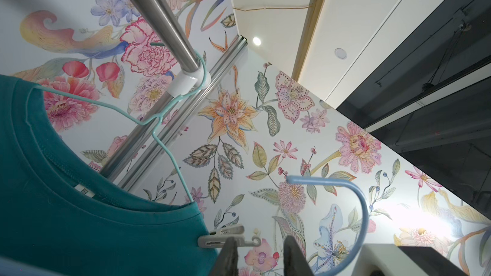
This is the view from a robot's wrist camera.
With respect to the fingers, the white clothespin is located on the left.
